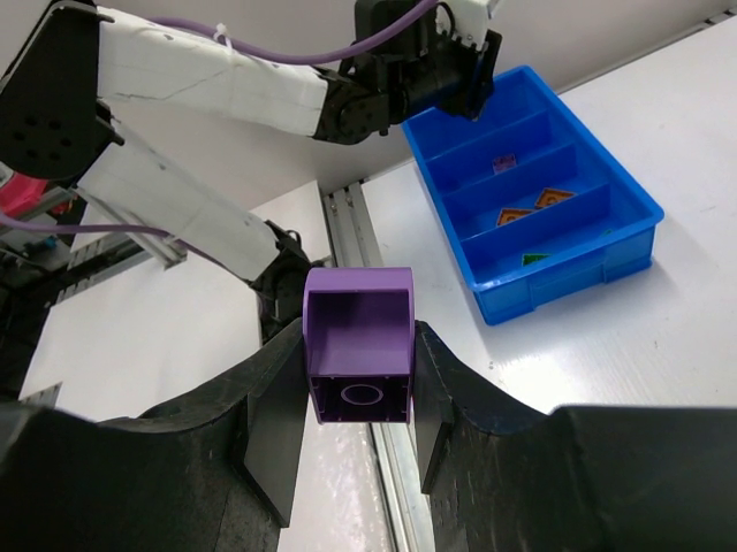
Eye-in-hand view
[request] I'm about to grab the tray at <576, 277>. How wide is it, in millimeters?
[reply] 198 mm
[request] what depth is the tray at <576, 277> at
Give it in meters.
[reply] 0.472 m
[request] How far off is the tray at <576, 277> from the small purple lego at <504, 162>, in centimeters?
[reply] 22.3 cm
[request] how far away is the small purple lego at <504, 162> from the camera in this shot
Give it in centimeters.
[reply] 62.6 cm
